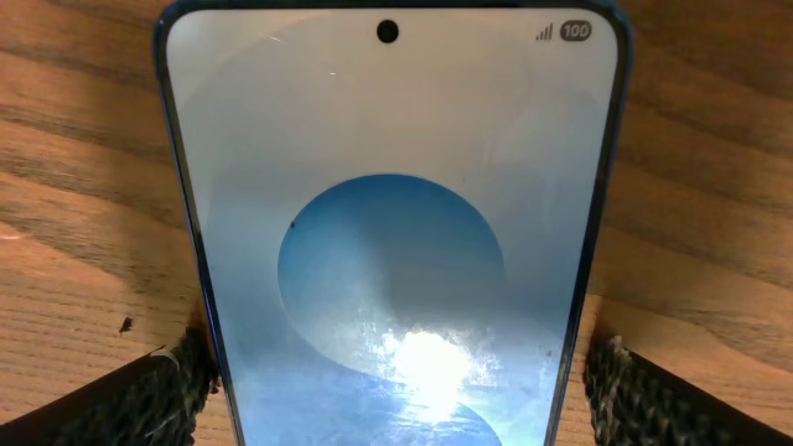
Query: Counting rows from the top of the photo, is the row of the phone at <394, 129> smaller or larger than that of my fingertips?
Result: smaller
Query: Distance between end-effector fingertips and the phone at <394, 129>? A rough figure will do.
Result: 6 centimeters
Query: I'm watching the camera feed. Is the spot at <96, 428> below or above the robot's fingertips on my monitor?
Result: below
